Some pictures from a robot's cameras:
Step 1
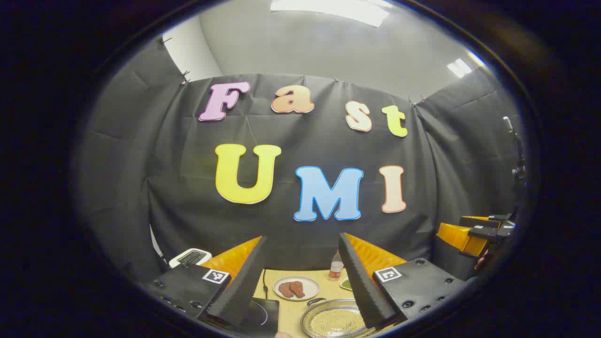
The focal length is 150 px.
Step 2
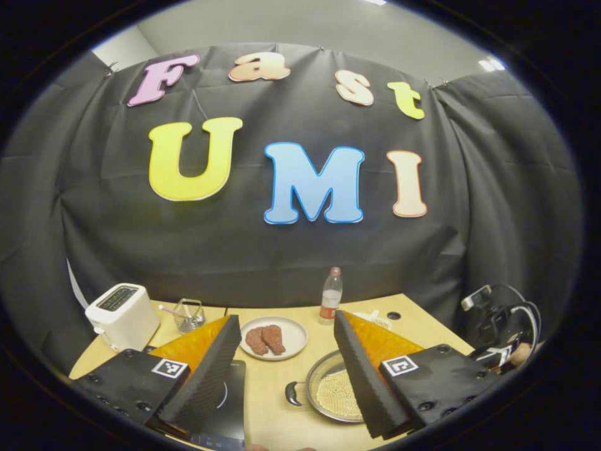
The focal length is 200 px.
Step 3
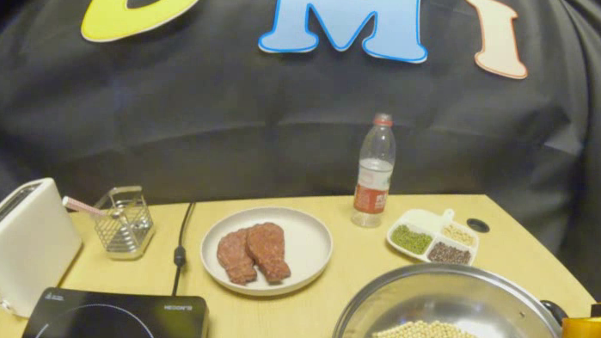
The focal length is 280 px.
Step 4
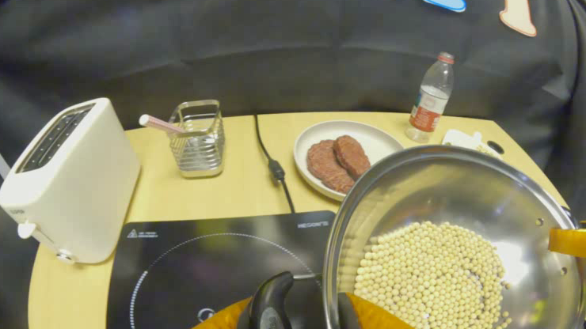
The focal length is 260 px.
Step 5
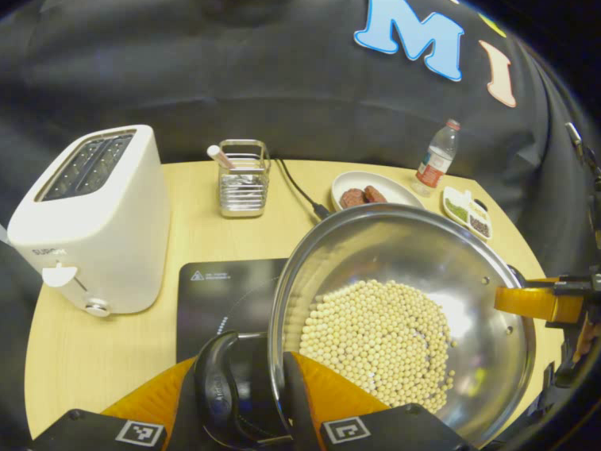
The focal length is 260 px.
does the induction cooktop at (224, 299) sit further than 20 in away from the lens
no
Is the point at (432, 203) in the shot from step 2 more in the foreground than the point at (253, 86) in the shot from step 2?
no
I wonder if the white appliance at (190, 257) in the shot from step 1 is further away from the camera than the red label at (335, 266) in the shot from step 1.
no
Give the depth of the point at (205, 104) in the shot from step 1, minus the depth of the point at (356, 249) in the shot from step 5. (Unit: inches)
19.2
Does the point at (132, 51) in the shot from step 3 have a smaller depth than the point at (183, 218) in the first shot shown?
yes
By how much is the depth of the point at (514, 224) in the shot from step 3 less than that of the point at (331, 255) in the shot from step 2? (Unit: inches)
8.5
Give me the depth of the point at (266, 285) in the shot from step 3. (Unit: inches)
13.8
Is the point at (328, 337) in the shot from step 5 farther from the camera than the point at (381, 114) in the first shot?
no
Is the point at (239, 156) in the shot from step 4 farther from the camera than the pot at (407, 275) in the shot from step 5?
yes
